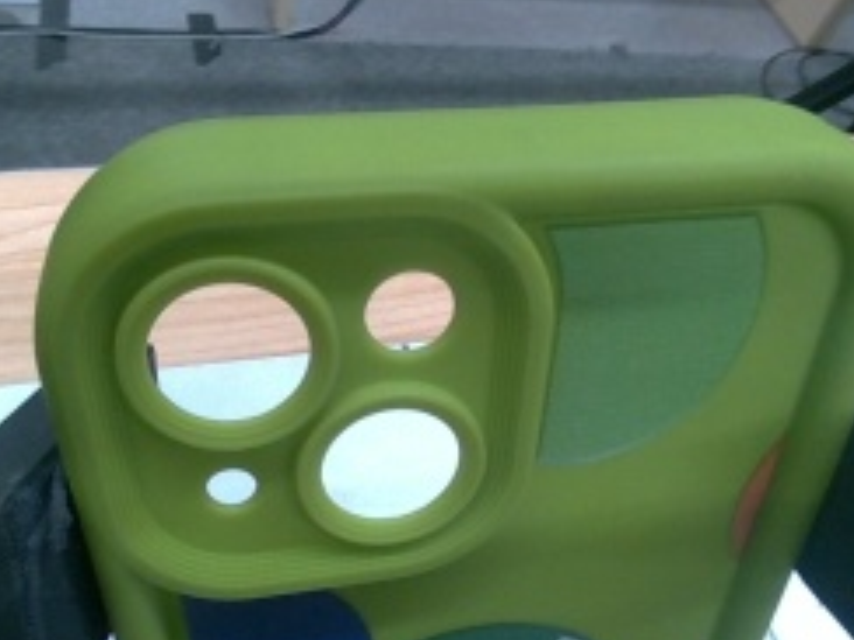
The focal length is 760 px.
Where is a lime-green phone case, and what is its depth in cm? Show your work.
Position in the image: (477, 487)
Endpoints: (61, 449), (841, 449)
Size in pixels = 841 − 61 = 780 px
True size ≈ 7.8 cm
Depth = focal length × true size ÷ size in pixels = 760 × 7.8 ÷ 780 = 7.6 cm
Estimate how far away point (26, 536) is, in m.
0.069
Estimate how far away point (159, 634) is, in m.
0.080
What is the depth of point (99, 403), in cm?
6.6
